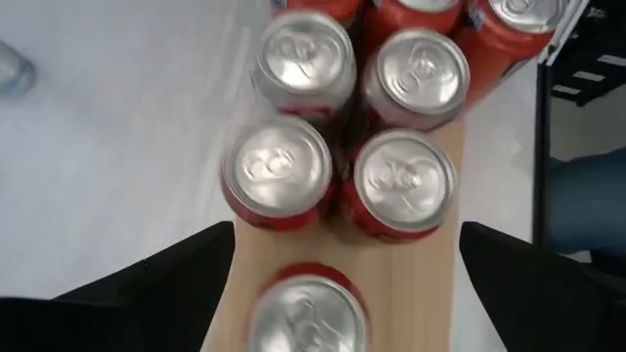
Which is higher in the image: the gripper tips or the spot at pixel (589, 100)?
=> the spot at pixel (589, 100)
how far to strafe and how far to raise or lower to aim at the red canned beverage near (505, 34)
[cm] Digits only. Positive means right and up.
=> (11.1, 7.4)
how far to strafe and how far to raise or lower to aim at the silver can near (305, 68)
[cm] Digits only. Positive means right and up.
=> (-1.6, 5.3)
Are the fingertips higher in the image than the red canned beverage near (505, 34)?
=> no
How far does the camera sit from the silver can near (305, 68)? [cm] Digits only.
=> 17.6
